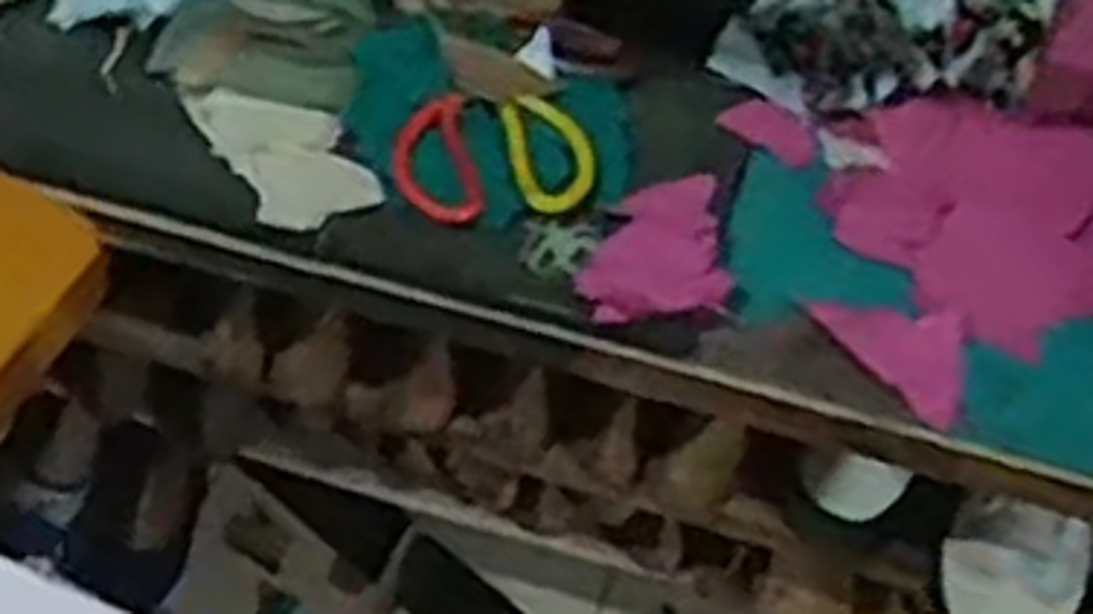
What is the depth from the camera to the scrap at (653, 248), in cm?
103.4
